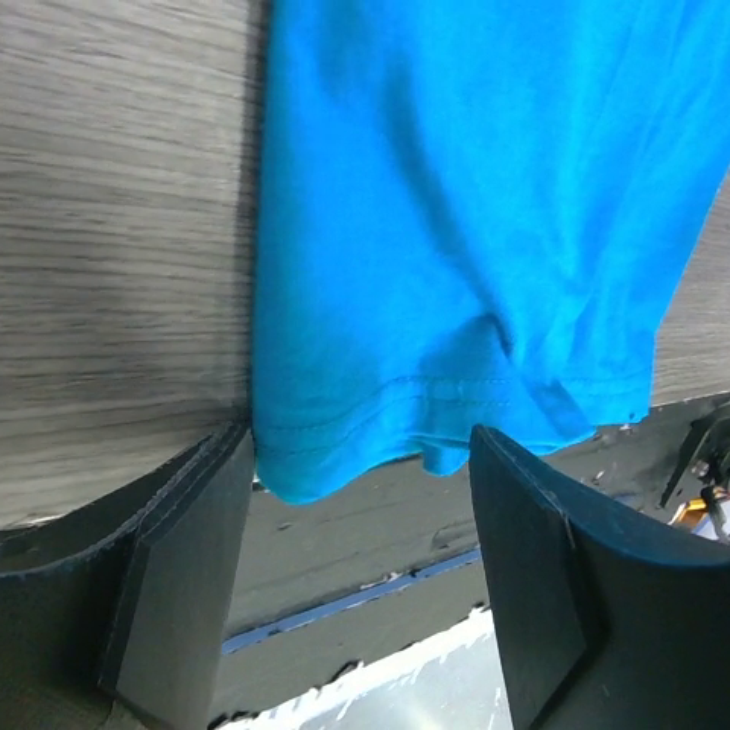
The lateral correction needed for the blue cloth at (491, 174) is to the right.
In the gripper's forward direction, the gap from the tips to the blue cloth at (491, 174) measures 5.4 cm.
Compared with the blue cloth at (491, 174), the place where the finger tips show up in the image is lower.
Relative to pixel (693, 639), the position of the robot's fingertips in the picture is higher.
